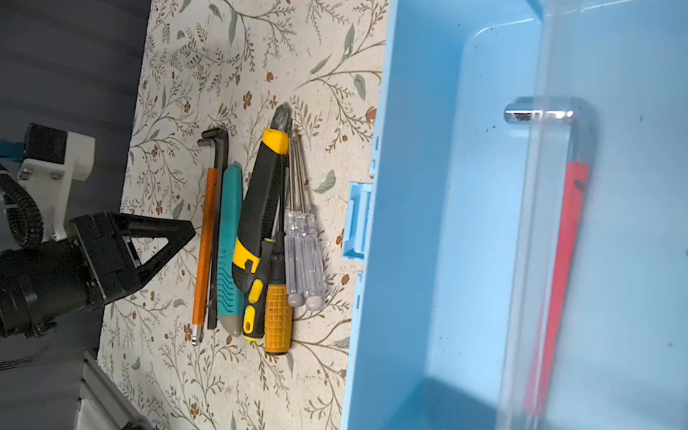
Operator: i need the depth for pixel (425,378)
Reply in plain English.
Robot: 26 centimeters.
Operator: i need the depth for pixel (419,298)
Reply in plain English.
Robot: 25 centimeters.
Operator: i need the depth for pixel (358,124)
Reply in plain English.
Robot: 33 centimeters.
Operator: i need the depth for pixel (456,124)
Reply in plain English.
Robot: 26 centimeters.
Operator: i need the depth for pixel (23,32)
Reply in plain English.
Robot: 59 centimeters.
Operator: i need the depth for pixel (312,18)
Reply in plain English.
Robot: 38 centimeters.
Operator: How far does pixel (301,421) lie from the point of view of this shot? Reply in plain English.
Robot: Around 35 centimeters.
